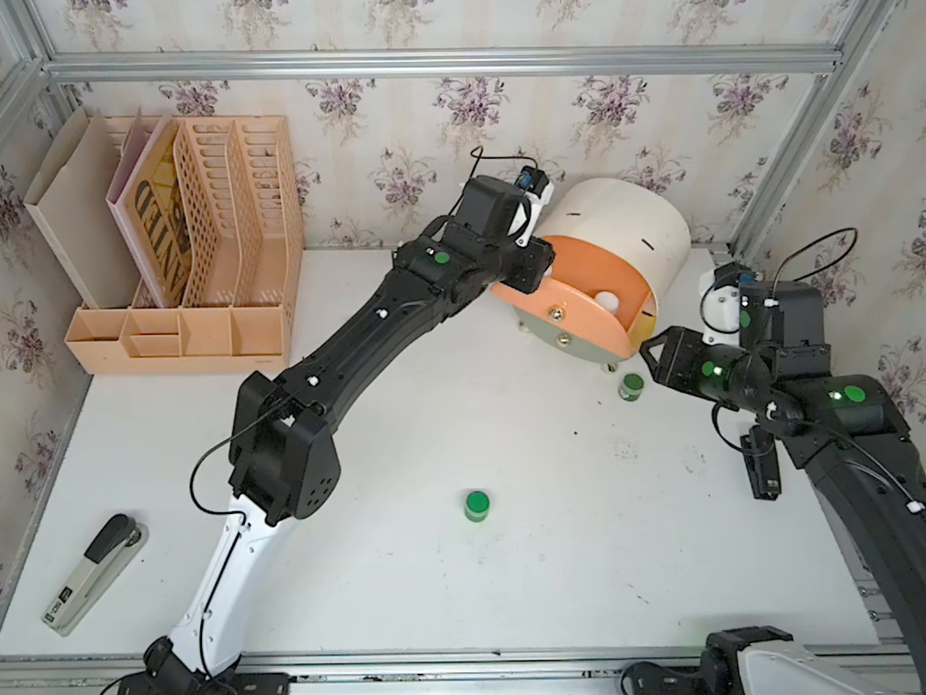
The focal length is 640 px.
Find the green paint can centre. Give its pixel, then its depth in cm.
(478, 502), 88.1 cm
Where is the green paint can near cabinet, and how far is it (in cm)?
(629, 390), 100.2 cm
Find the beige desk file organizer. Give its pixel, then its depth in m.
(217, 234), 1.217 m
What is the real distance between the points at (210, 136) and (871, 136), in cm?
103.1
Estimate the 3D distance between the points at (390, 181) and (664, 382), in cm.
66.2
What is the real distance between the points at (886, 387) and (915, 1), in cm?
53.1
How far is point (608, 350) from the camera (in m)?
0.86
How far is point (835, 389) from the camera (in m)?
0.52
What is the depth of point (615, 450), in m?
0.96
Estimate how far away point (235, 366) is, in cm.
102.9
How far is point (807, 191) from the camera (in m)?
1.09
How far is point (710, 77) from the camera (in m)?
1.02
